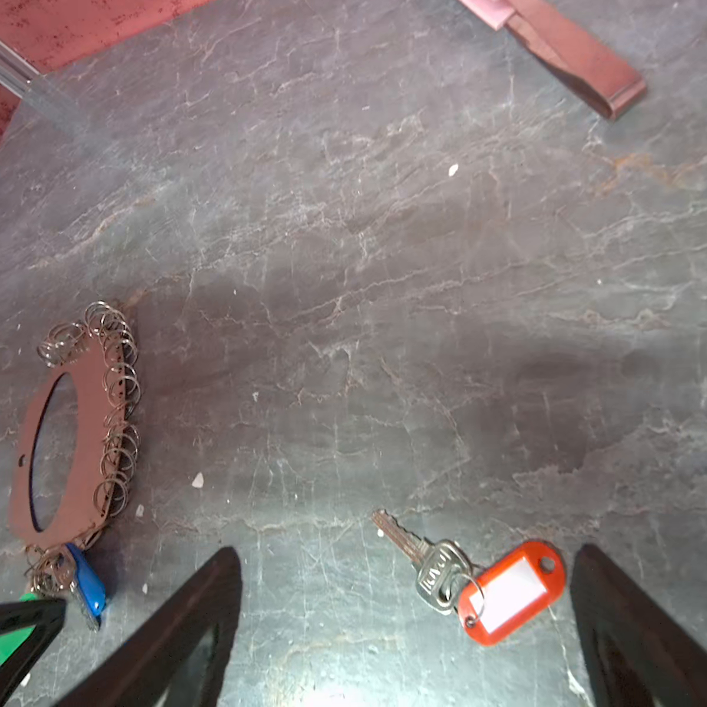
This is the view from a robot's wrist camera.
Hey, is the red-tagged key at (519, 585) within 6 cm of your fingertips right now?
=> No
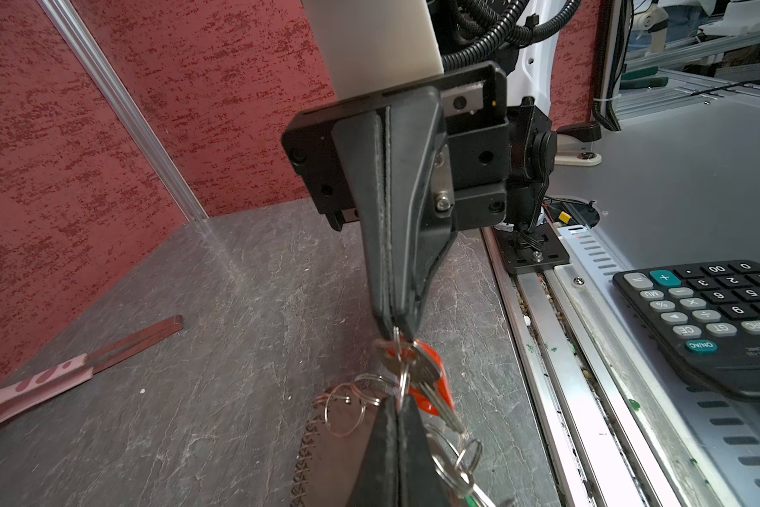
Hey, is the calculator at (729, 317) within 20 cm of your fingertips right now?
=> No
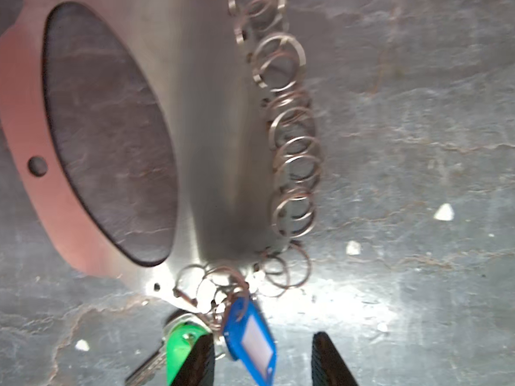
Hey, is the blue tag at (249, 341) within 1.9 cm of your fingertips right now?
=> No
